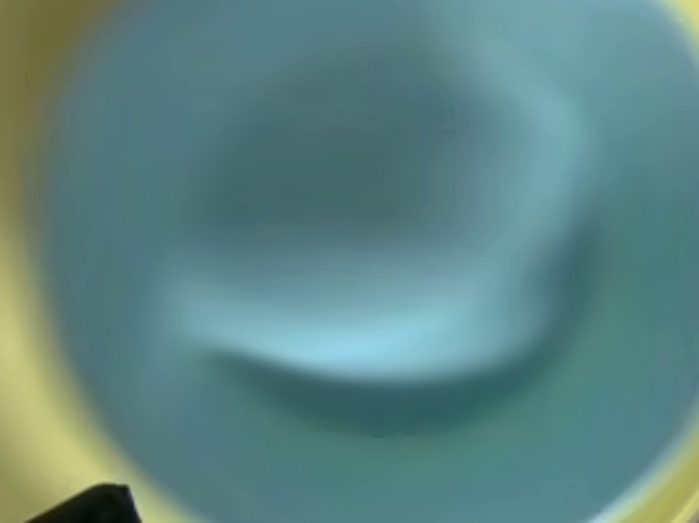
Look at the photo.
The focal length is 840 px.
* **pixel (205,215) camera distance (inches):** 7.2
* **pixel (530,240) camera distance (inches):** 7.3
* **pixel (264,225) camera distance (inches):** 7.2
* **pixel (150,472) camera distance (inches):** 7.0
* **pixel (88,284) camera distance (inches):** 7.2
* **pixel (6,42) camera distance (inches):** 7.1
